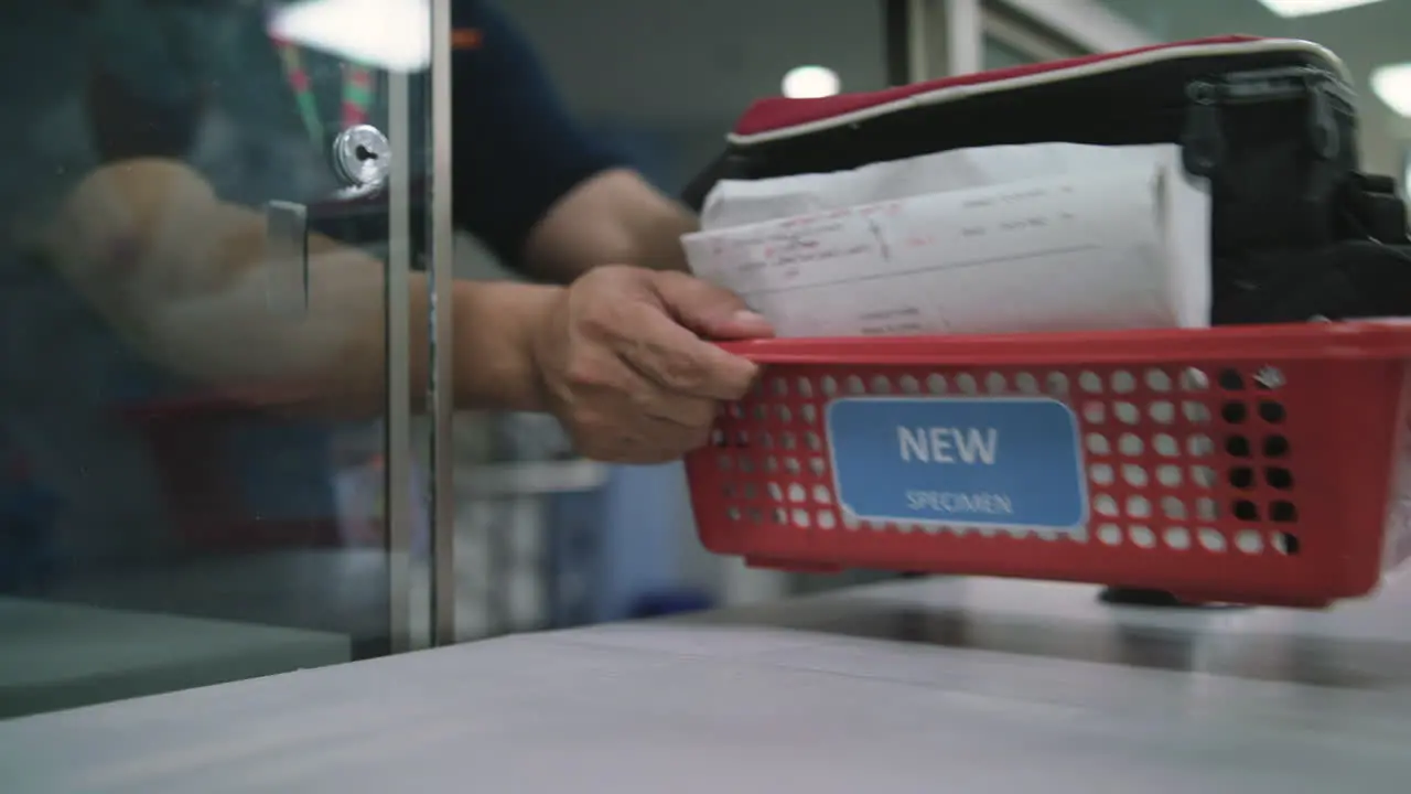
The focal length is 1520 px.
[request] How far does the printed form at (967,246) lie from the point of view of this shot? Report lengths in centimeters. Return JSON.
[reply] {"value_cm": 59.3}
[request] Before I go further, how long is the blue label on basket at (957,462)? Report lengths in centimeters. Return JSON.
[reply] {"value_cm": 10.0}
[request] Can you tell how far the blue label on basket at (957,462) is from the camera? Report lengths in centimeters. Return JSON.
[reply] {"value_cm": 60.5}
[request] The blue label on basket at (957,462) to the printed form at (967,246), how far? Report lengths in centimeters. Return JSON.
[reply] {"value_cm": 8.5}
